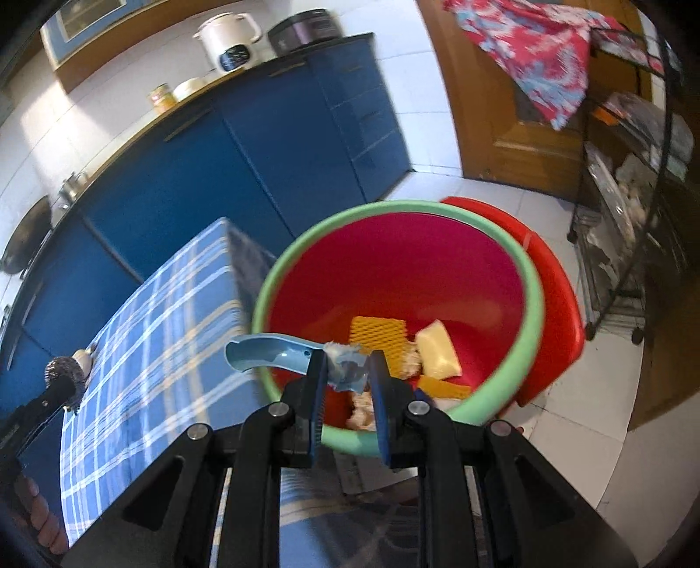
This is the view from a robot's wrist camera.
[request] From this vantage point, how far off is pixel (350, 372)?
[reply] 4.5 in
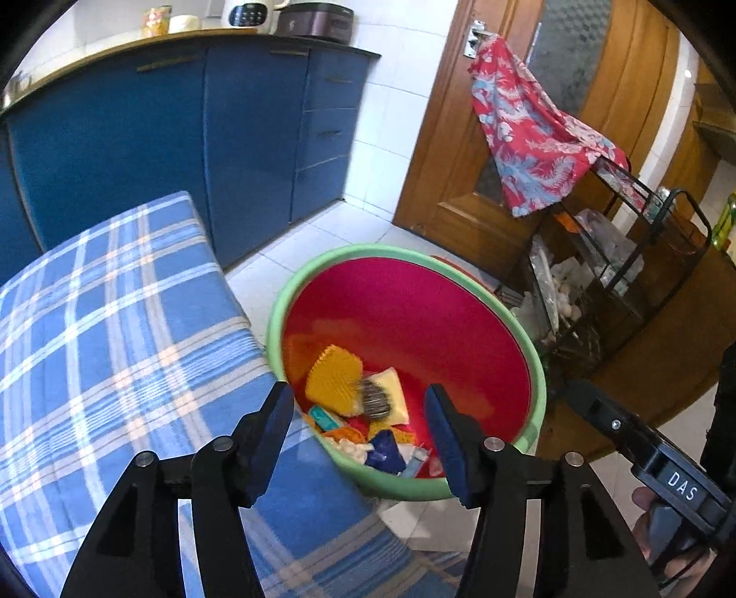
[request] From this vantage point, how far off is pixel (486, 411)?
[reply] 10.9 in
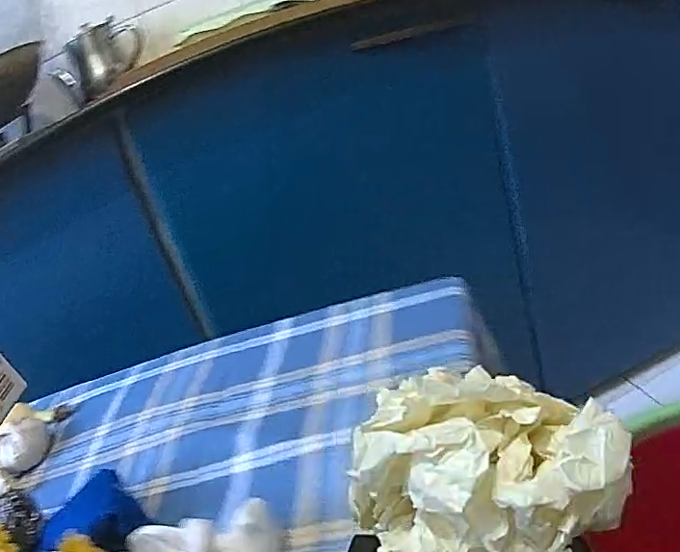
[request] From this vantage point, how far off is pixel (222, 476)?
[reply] 13.6 in
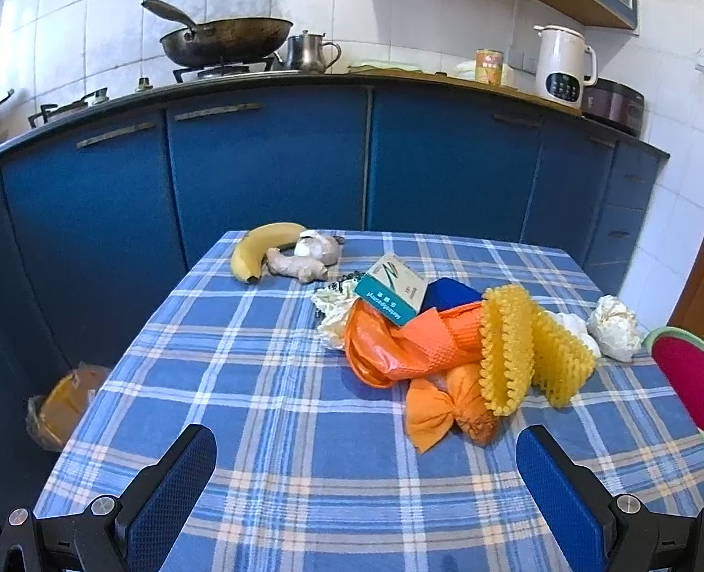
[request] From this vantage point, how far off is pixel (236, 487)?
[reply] 7.4 in
